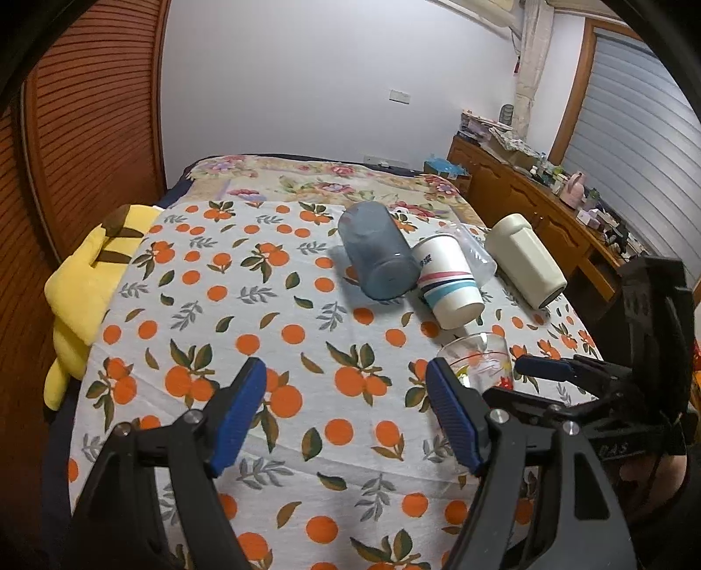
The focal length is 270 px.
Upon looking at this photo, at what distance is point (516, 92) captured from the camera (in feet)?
4.78

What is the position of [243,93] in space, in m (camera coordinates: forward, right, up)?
(1.465, -0.762, 1.445)

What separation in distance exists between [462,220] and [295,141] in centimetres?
147.5

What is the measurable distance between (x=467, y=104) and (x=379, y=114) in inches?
33.04

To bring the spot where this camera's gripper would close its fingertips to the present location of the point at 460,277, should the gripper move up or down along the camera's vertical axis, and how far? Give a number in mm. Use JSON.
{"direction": "up", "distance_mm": 48}

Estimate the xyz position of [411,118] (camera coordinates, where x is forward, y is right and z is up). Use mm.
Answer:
(1862, 529, 1435)

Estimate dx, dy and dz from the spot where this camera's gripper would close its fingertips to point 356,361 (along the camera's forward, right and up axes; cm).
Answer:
(9.6, 0.8, -2.6)

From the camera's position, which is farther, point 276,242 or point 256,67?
point 256,67

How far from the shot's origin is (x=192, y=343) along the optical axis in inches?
7.90

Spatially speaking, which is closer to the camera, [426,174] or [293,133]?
[426,174]

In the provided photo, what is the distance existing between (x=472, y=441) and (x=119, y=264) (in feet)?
1.80

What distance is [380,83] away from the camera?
1607 mm

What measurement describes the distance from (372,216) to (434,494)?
0.895 ft

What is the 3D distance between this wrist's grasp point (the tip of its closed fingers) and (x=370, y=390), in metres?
0.09

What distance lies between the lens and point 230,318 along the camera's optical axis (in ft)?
0.75

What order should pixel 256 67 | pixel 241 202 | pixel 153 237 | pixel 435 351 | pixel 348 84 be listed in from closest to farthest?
pixel 435 351 → pixel 153 237 → pixel 241 202 → pixel 256 67 → pixel 348 84

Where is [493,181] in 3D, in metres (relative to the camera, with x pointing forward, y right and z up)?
(1.627, 1.061, 0.793)

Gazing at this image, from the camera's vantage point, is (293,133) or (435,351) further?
(293,133)

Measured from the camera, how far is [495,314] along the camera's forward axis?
311mm

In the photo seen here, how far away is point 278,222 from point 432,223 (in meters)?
0.26

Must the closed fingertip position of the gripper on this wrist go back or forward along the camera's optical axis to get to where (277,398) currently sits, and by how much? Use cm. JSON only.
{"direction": "forward", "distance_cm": 5.8}

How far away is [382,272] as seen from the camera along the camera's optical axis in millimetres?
252

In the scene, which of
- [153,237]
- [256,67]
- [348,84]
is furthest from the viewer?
[348,84]

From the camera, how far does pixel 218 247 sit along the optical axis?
0.954 feet

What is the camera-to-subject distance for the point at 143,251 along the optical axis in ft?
0.84

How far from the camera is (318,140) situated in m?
1.91

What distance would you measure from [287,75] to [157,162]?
1.22 m
